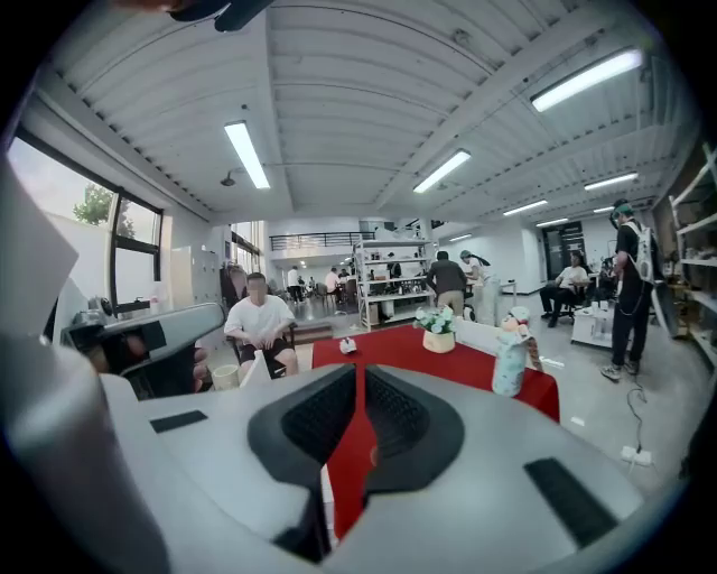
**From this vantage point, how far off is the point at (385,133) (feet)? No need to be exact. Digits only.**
6

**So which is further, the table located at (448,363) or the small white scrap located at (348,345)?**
small white scrap

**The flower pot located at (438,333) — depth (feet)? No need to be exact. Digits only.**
2

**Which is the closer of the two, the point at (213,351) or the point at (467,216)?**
point at (213,351)

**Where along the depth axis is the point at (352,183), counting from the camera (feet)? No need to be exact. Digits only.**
9

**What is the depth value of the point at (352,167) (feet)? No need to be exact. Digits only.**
8

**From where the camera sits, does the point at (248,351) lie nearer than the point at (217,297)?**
Yep

